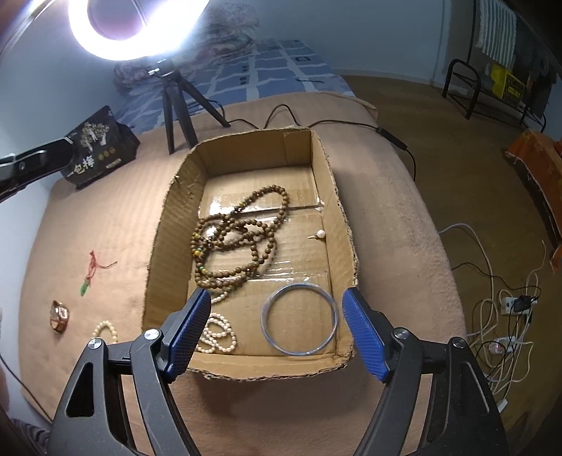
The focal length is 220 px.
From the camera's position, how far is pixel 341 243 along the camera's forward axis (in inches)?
7.11

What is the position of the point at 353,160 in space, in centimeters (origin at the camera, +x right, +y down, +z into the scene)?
(11.6, -11.0, 29.9)

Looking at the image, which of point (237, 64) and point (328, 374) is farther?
point (237, 64)

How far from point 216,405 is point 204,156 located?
12.07 inches

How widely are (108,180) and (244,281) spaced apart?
0.430m

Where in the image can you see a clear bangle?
(298, 321)

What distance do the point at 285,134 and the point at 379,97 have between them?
1206 millimetres

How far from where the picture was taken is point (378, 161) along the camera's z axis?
0.295 m

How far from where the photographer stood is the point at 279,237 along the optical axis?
0.242m

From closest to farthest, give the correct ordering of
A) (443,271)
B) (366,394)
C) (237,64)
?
(366,394), (443,271), (237,64)

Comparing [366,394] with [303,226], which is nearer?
[366,394]

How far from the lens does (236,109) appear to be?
0.424 m

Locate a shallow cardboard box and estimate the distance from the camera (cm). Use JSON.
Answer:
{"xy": [338, 211], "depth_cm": 18.7}

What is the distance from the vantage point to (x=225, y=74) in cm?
64.2

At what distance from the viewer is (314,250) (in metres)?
0.228

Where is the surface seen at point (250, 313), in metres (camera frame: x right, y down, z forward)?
(-0.025, 0.078, 0.201)

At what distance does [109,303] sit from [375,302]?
0.343 m

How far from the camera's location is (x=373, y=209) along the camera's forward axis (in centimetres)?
25.1

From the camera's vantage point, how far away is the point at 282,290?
0.209m
